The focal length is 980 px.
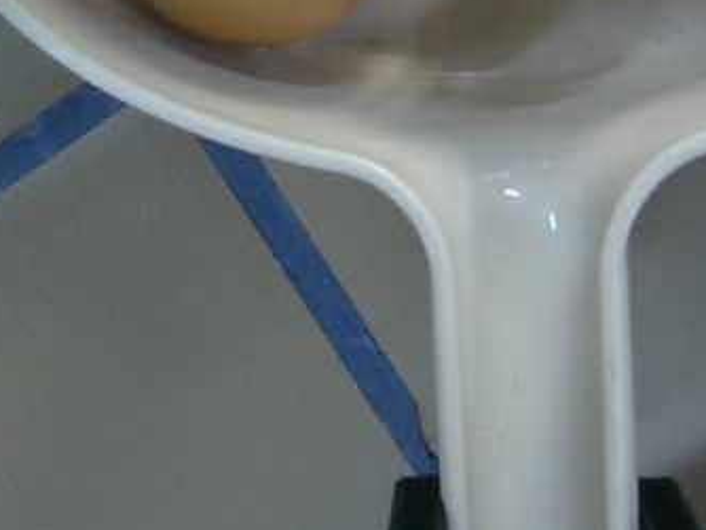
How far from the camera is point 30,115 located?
0.242m

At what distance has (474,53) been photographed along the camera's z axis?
193 millimetres

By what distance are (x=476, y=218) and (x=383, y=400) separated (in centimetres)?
10.4

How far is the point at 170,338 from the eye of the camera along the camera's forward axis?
250 mm

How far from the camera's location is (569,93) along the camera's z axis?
0.174 m

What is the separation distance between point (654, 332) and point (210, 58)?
0.117 m

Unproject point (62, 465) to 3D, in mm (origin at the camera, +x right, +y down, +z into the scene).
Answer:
(-73, 51, 264)

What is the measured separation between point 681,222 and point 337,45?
0.287 ft

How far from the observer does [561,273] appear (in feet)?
0.477

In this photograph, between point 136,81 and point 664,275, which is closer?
point 136,81

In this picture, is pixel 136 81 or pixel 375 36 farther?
pixel 375 36

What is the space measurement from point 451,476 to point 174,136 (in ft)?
0.396

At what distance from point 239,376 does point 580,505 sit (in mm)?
120

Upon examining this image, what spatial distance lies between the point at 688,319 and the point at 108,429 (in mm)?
146

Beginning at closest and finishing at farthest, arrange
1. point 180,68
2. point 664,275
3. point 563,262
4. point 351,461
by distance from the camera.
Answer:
point 563,262, point 180,68, point 664,275, point 351,461

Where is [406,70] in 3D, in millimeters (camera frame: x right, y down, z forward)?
(11, -39, 194)

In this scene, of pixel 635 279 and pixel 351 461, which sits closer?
pixel 635 279

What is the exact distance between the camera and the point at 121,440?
26.0cm

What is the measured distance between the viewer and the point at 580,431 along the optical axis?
147 millimetres

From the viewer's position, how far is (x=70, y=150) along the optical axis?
0.242 m

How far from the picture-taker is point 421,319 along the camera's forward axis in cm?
23.6

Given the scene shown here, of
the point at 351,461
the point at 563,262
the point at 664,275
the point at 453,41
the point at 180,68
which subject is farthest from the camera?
the point at 351,461

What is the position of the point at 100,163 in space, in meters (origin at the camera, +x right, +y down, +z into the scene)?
(-0.060, -0.025, 0.242)
